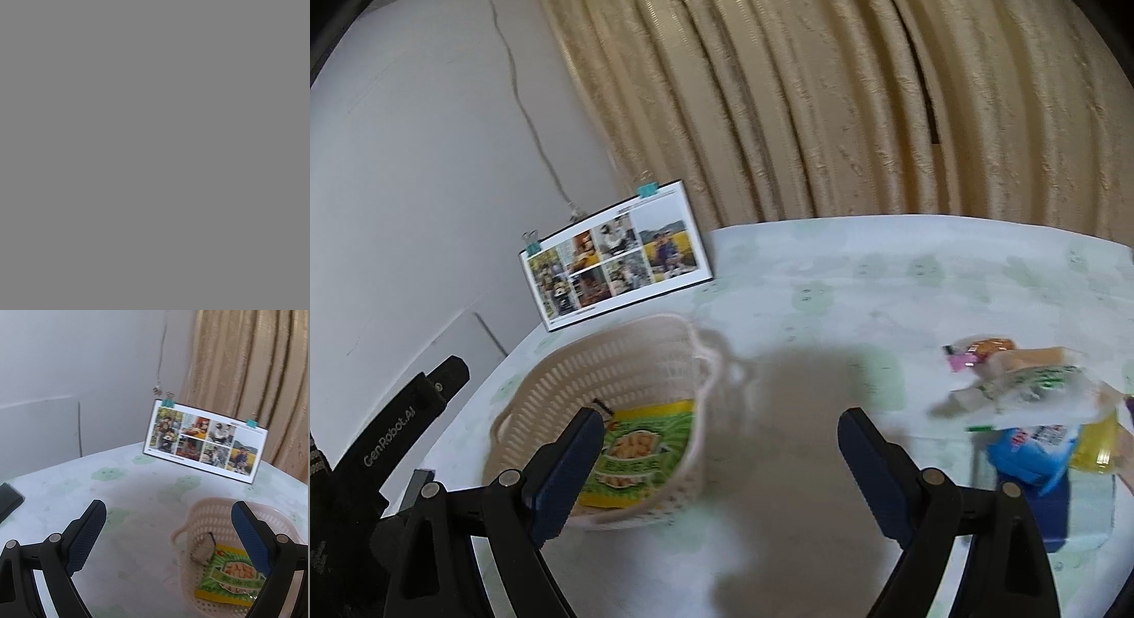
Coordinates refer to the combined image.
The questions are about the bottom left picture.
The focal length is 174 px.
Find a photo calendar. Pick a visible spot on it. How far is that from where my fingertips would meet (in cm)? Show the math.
Where the fingertips would meet: pixel (167, 499), depth ≈ 13.1 cm
Photo calendar: pixel (205, 439), depth ≈ 41.0 cm
Forward = object depth − fingertip depth = 41.0 − 13.1 = 27.9 cm
Right of the fingertips ≈ 9.1 cm
Down from the fingertips ≈ -7.0 cm
Total distance = √(forward² + right² + down²) = √(27.9² + 9.1² + (-7.0)²) = 30.2 cm
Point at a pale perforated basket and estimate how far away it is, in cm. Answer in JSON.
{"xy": [204, 517], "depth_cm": 22.3}
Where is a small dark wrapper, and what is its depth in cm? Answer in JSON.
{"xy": [202, 546], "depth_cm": 20.5}
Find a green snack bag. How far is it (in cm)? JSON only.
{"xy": [229, 576], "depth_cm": 16.8}
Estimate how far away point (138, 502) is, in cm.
29.1
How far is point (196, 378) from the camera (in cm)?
105.4
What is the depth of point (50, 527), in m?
0.197
